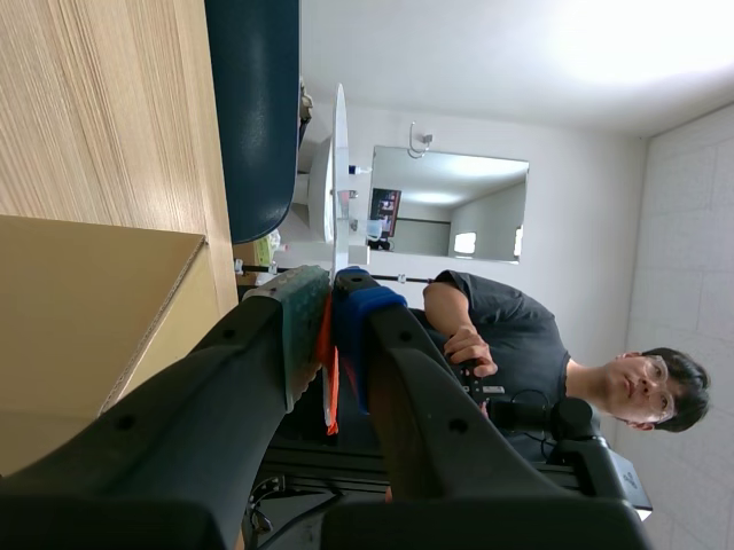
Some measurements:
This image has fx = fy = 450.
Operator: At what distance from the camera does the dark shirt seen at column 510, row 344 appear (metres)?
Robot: About 1.082 metres.
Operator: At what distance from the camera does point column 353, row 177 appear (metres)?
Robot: About 2.519 metres.
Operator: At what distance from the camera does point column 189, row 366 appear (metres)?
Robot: About 0.077 metres.
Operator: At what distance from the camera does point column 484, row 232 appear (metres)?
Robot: About 2.741 metres.
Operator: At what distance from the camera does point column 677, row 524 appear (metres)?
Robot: About 2.065 metres.
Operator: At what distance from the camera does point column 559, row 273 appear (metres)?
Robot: About 2.564 metres.
